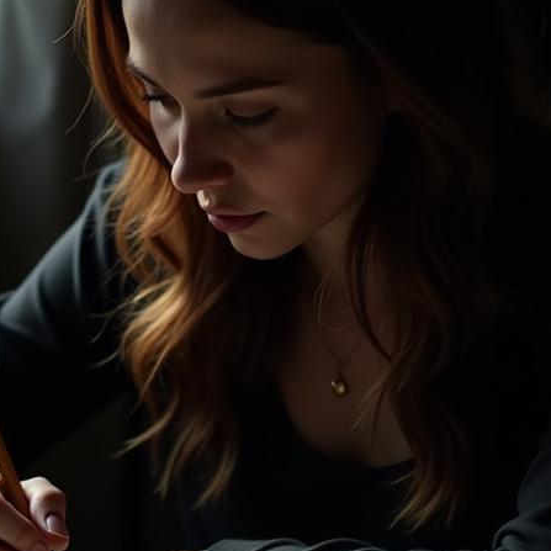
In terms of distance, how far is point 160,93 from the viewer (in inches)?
51.2

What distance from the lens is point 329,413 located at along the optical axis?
4.88ft

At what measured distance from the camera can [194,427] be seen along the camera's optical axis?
151cm

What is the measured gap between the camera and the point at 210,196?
1304 mm

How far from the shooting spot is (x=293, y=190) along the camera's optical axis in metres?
1.30

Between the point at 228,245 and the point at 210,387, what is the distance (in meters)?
0.13

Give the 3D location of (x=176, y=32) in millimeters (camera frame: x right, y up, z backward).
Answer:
(-73, 179, -1250)

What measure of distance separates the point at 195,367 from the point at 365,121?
31 cm

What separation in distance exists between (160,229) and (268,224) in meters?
0.21

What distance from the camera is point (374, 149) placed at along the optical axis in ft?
4.45

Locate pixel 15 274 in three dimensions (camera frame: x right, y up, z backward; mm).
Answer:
(-321, 2, -2081)

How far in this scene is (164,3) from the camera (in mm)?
1260

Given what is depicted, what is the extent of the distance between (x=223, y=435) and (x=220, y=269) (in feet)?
0.48

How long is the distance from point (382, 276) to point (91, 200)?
14.4 inches

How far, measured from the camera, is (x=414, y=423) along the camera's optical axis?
4.52 ft

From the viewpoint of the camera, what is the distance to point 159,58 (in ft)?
4.16

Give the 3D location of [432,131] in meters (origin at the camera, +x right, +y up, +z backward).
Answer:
(0.12, 0.11, -1.31)
